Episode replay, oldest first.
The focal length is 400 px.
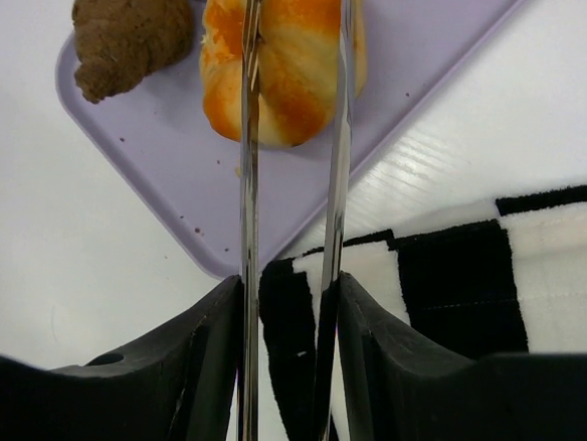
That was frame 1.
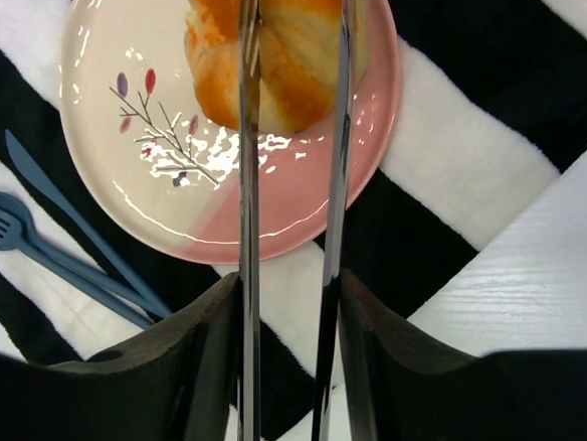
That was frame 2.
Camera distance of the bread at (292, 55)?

~0.181 meters.

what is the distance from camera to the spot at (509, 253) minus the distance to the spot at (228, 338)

~0.110 meters.

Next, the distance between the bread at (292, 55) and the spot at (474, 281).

~0.157 meters.

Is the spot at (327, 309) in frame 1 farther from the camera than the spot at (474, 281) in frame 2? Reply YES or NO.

NO.

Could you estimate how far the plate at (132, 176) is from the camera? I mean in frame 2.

~0.252 meters.

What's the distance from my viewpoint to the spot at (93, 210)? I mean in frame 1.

~0.308 meters.

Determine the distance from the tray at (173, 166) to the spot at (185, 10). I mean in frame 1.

~0.097 meters.

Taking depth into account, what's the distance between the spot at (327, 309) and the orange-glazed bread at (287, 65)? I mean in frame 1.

~0.113 meters.

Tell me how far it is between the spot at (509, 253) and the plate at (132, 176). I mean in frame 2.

~0.229 meters.

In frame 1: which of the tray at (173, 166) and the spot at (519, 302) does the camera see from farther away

The tray at (173, 166).

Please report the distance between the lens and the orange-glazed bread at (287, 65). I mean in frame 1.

~0.183 meters.

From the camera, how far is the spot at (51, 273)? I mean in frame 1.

~0.330 meters.

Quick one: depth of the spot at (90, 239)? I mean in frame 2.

~0.266 meters.

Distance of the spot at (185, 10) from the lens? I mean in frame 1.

~0.235 meters.

